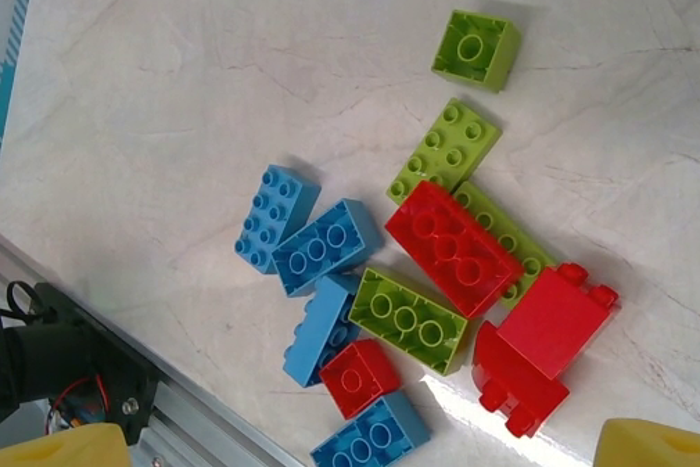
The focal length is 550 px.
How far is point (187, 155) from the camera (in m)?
0.42
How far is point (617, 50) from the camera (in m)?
0.25
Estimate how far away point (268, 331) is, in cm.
36.5
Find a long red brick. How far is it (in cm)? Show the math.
Location: (434, 232)
Edge pixels: (403, 201), (499, 297)
Span in pixels = √((499 - 403)² + (297 - 201)²) = 136 px
Real span ≈ 6.6 cm
Depth = focal length × real span / span in pixels = 550 × 6.6 / 136 = 26.7 cm
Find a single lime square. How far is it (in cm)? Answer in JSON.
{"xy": [476, 49], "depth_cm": 27.4}
